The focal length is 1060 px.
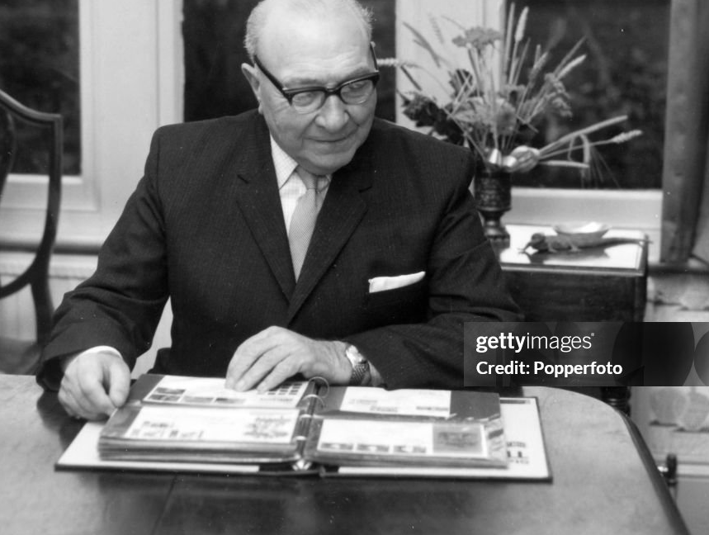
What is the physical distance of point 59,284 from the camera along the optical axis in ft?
10.8

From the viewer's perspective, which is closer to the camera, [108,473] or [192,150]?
[108,473]

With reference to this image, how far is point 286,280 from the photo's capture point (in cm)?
189

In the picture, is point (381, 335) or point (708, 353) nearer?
point (381, 335)

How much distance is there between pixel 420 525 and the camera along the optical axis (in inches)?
43.9

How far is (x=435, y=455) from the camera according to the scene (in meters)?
1.24

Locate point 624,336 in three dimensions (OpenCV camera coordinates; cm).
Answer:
(57, 15, 224)

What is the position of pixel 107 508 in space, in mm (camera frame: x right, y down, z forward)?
(-268, 261, 1163)

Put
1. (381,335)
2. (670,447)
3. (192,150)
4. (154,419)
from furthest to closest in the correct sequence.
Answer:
1. (670,447)
2. (192,150)
3. (381,335)
4. (154,419)

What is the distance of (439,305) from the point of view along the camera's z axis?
6.27 feet

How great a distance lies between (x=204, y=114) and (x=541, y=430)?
2127mm

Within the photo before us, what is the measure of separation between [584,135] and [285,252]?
1.18m

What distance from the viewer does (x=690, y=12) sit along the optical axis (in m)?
2.68

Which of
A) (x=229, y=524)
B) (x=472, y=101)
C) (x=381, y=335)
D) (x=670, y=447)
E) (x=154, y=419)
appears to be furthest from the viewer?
(x=670, y=447)

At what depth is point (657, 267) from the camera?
116 inches

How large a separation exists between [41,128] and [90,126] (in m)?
0.26

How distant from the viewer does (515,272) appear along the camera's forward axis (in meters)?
2.45

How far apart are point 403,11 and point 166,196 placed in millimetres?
1371

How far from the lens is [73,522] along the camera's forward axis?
44.6 inches

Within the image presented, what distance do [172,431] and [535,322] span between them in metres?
1.34

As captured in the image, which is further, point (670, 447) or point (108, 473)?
point (670, 447)

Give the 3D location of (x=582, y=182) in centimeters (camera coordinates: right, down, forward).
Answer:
(67, -25, 310)

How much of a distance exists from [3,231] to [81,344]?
181 cm
